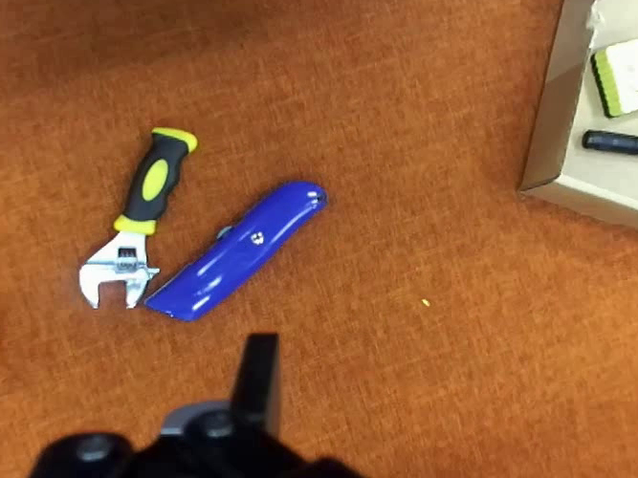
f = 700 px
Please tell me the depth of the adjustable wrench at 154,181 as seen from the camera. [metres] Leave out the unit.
0.454
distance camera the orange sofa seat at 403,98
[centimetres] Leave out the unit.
51.3
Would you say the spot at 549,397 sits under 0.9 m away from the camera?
yes
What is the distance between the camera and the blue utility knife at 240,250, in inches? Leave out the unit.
18.0
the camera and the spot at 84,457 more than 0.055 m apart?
yes
